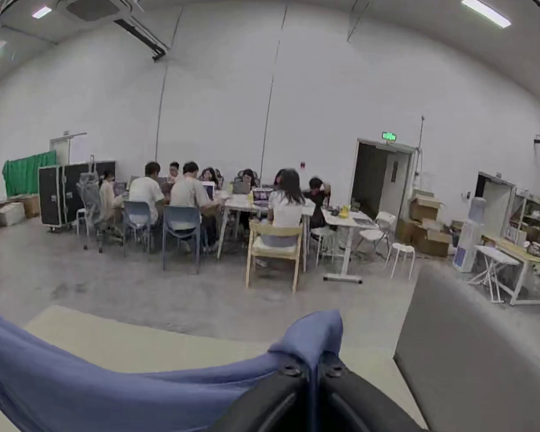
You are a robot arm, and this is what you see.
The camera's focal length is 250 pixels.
Not the pixel distance, the real one: how far is the spot at pixel (360, 187) from the spot at pixel (460, 124), in meters? Digits only.
3.36
what is distance between the spot at pixel (515, 364) and the spot at pixel (151, 90)
Give it in meters. Digits only.
7.04
Which one's nearer, the spot at pixel (235, 260) or the spot at pixel (460, 124)?
spot at pixel (235, 260)
Quick check: how far is the spot at pixel (235, 260) from the spot at pixel (380, 145), in meters? Digits only.
4.36
depth from camera for the spot at pixel (151, 90)
Give it in meters. Digits only.
5.33
Quick one: depth of the spot at pixel (265, 322), in meters? Digits only.
2.01
So how far away from us is the spot at pixel (360, 187) in this picture, in meters? Digits only.
6.41
